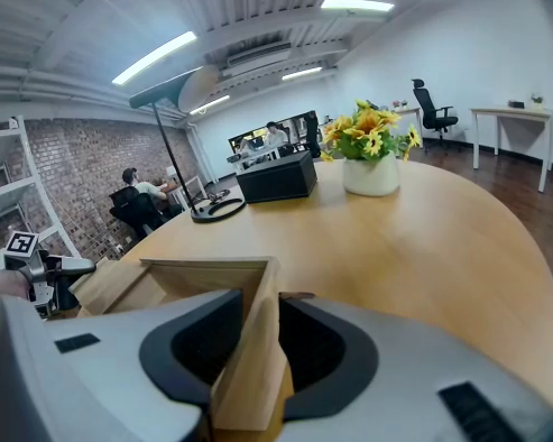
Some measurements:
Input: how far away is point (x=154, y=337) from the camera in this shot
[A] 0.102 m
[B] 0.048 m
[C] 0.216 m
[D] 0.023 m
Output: B
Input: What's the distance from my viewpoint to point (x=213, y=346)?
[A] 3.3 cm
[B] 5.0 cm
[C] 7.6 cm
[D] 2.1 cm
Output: C
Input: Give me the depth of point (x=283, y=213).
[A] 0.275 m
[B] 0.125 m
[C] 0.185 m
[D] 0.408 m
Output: D
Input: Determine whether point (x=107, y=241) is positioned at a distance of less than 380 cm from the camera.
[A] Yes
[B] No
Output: A
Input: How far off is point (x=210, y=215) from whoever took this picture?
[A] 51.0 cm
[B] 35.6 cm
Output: A
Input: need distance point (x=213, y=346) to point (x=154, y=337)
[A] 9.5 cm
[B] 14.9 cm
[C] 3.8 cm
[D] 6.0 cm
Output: C
